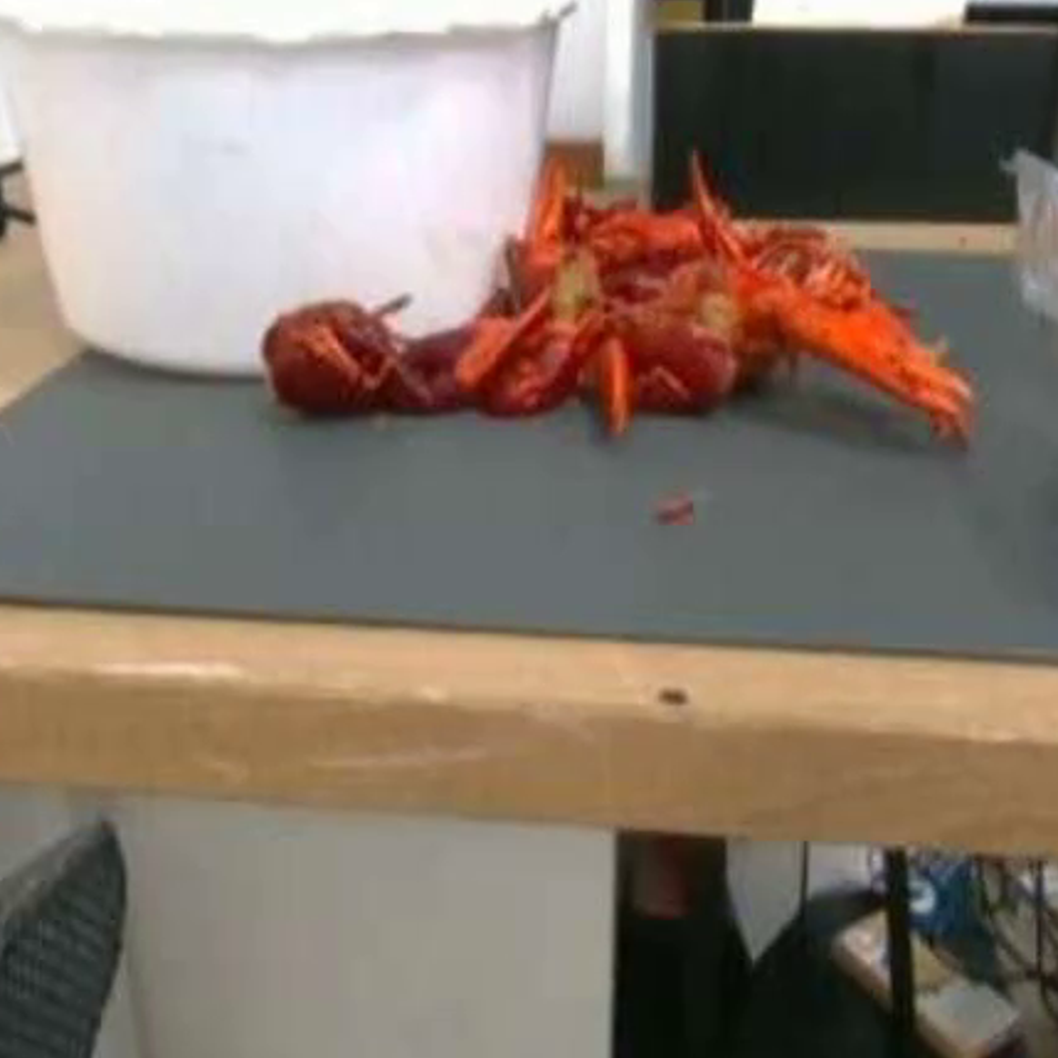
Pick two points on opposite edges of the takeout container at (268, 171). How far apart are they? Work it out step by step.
Physical size ≈ 18.8 cm
Edges: (30, 184), (542, 157)
Size in the image = √((542 - 30)² + (184 - 157)²) = 513 px
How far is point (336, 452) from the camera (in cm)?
37.5
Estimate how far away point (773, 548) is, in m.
0.315
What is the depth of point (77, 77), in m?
0.402
